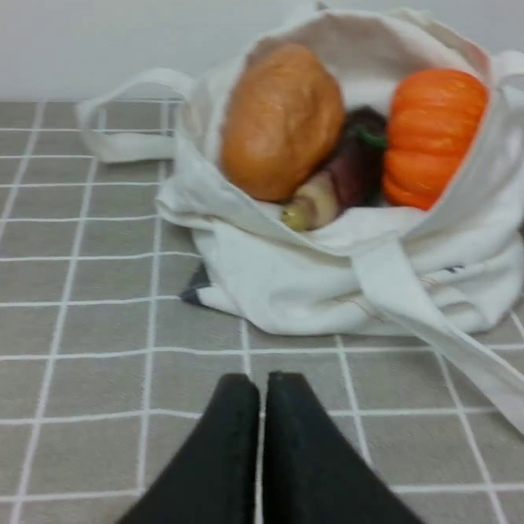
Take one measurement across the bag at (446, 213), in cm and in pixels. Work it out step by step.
True size ≈ 15.8 cm
Endpoints: (393, 335), (517, 52)
Size in pixels = sqrt((517 - 393)^2 + (335 - 52)^2) = 309 px
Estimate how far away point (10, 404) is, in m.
0.320
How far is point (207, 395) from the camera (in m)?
0.327
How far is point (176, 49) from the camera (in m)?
0.553
